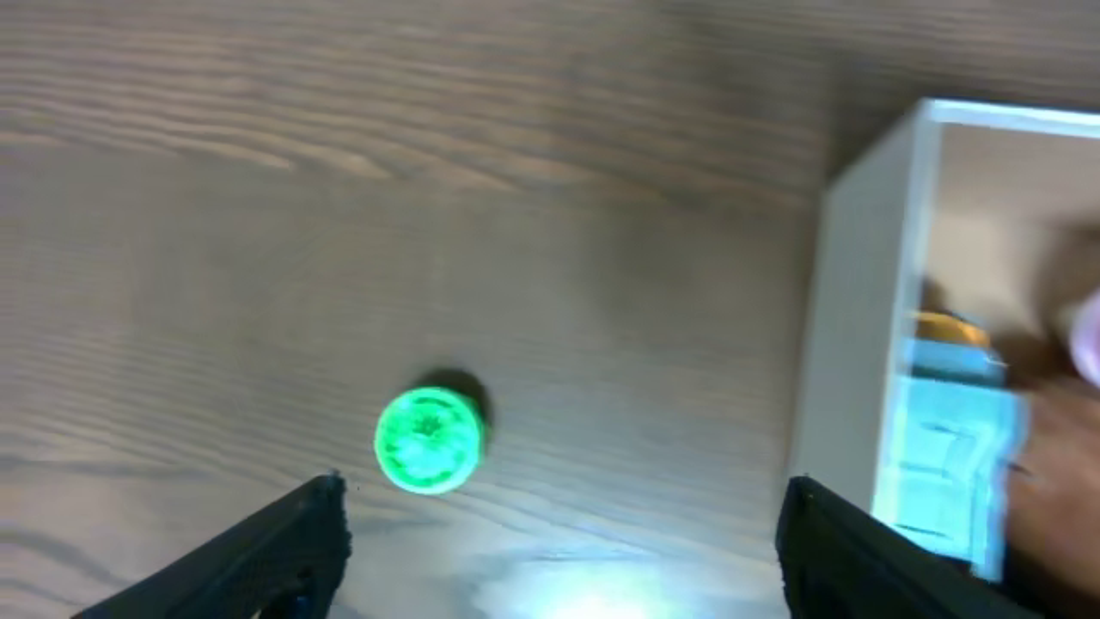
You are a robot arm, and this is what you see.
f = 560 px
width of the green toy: 5.3 cm
